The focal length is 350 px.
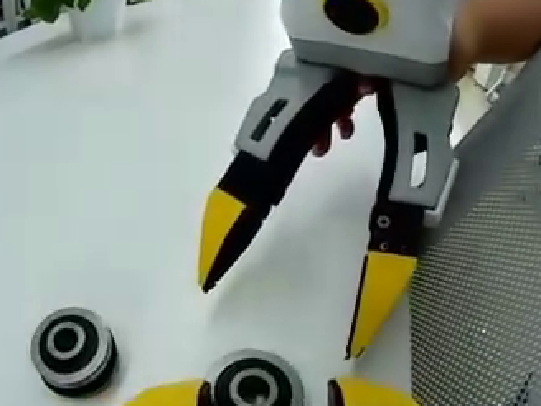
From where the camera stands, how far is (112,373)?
0.461 feet

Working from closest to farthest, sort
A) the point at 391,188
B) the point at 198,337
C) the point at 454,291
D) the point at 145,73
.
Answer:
the point at 391,188 → the point at 198,337 → the point at 454,291 → the point at 145,73

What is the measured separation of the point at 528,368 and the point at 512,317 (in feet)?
0.11

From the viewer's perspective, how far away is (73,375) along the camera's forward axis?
11.9 cm

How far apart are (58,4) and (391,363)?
820 mm

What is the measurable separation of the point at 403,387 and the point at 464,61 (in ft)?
0.62

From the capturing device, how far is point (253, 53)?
1.825ft

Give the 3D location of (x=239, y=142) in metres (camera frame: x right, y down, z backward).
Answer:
(-0.015, -0.030, -0.171)

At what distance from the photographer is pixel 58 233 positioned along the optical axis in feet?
0.68

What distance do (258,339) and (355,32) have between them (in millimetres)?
150

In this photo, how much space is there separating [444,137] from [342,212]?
11.6 cm

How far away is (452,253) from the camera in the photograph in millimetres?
215

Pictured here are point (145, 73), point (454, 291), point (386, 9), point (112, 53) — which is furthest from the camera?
point (112, 53)

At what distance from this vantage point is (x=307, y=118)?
17.2 cm

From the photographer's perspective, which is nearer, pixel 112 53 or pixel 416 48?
pixel 416 48

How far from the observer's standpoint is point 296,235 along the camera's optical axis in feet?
0.74

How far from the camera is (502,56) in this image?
204 mm

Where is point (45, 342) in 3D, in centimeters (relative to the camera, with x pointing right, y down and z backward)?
(-10.5, 6.2, -12.7)

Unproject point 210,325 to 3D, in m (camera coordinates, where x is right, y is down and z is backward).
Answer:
(-0.031, 0.062, -0.169)

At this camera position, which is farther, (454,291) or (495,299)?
(454,291)

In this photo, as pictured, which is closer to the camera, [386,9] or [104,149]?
[386,9]

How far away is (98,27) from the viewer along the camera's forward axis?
643mm

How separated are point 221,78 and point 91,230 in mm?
301
